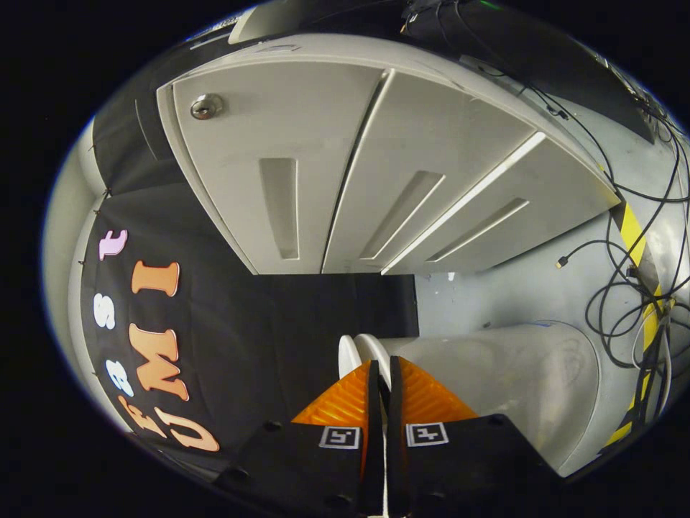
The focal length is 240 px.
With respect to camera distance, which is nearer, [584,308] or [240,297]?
[584,308]

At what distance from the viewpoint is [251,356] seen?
927 mm

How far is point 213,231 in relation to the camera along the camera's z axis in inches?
40.19

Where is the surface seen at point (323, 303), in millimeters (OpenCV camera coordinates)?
(-106, 234, 1080)

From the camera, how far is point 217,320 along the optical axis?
3.049ft

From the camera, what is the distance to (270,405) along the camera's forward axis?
0.880 meters

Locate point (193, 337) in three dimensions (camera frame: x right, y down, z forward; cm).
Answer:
(-72.4, 39.6, 87.1)

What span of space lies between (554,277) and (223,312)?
114.2cm

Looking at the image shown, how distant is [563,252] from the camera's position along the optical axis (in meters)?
0.229

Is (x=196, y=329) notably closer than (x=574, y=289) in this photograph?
No

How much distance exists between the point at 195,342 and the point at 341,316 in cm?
73.2

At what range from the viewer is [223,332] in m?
0.922

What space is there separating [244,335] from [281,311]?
0.221m

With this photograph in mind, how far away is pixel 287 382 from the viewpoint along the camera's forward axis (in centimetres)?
93.7

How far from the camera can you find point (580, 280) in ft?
0.647

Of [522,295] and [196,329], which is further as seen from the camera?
[196,329]

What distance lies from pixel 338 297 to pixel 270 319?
1.126 ft

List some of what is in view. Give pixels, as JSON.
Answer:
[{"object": "white cabinet", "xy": [363, 165]}, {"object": "round lock", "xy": [206, 106]}, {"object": "white toilet", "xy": [522, 374]}, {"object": "yellow-black tape strip", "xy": [630, 234]}, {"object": "lid", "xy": [372, 348]}]
